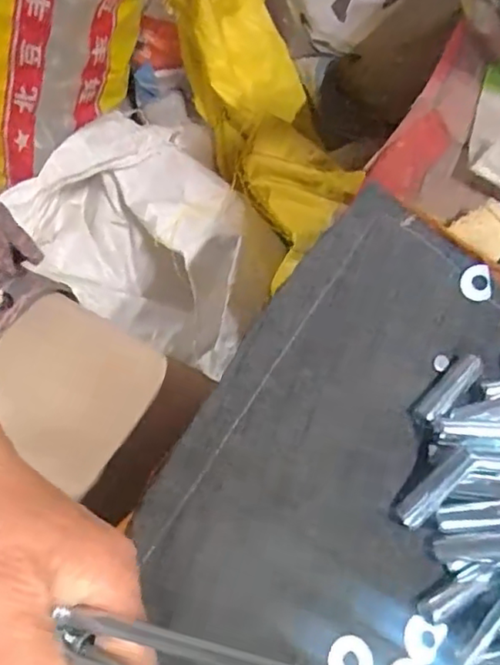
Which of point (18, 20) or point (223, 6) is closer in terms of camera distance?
point (18, 20)

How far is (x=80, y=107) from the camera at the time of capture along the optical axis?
2.563 ft

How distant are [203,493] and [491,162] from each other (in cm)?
25.0

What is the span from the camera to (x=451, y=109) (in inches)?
15.63

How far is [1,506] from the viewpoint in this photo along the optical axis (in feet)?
0.658

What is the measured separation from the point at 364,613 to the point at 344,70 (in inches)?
33.35

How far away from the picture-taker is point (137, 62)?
0.923 metres

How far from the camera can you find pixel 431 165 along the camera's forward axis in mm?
374

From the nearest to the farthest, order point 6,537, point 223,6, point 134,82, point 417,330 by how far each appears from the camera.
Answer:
1. point 6,537
2. point 417,330
3. point 223,6
4. point 134,82

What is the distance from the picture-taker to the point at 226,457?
0.895ft

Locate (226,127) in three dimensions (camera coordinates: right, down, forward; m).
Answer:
(-0.034, -0.296, 0.851)

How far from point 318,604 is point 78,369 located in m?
0.201

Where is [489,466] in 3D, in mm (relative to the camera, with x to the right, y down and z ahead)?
(110, 61, 279)

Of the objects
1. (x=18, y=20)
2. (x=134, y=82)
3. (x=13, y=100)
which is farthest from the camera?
(x=134, y=82)

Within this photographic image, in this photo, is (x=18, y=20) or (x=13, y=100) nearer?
(x=18, y=20)

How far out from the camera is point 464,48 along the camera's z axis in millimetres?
404

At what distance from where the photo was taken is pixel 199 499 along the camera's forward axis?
265 millimetres

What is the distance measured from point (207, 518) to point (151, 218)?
520 millimetres

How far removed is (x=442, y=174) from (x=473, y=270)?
8.7 centimetres

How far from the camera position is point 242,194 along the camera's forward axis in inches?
30.46

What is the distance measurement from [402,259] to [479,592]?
159 millimetres

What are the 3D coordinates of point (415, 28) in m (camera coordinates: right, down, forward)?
(0.233, -0.427, 0.827)
